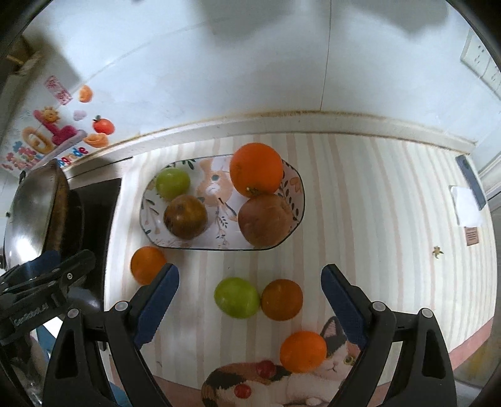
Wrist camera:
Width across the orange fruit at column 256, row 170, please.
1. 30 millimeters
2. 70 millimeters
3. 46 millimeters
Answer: 2
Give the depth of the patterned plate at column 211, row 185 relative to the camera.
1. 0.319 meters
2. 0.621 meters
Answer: 1
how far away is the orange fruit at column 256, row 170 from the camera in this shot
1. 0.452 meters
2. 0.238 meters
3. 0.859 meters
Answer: 2
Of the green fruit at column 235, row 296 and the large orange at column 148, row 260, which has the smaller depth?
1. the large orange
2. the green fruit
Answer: 2
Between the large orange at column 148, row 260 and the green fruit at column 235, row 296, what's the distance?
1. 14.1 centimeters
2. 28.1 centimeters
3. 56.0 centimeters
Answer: 1
